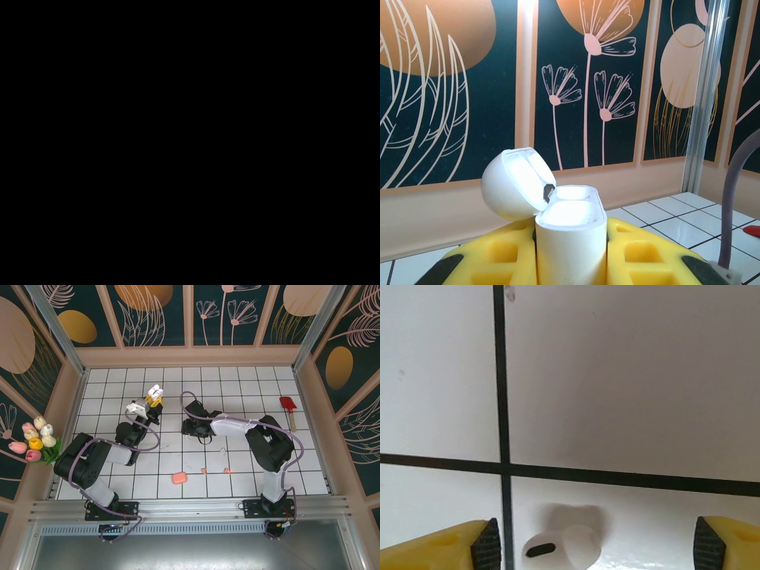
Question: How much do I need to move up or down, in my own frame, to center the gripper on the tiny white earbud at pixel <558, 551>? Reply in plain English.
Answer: Move 2 cm down.

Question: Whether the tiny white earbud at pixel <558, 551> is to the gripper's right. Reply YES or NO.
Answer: NO.

